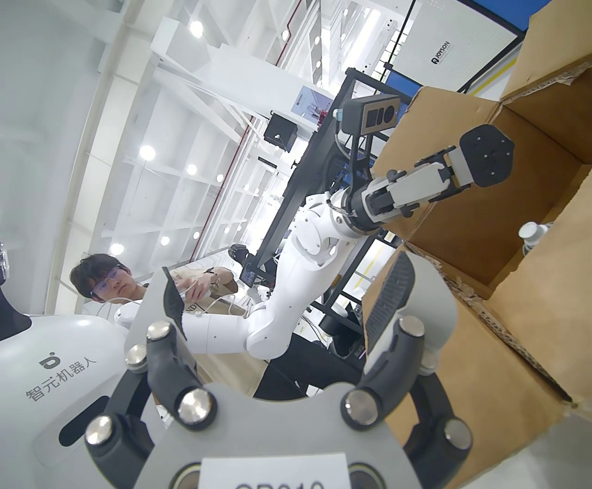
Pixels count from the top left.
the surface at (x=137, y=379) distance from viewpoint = 73 mm
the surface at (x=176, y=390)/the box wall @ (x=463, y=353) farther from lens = The box wall @ (x=463, y=353)
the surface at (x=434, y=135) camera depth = 327 mm
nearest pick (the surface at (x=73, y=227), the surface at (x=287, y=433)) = The surface at (x=287, y=433)
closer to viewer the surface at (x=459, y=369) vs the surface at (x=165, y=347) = The surface at (x=165, y=347)
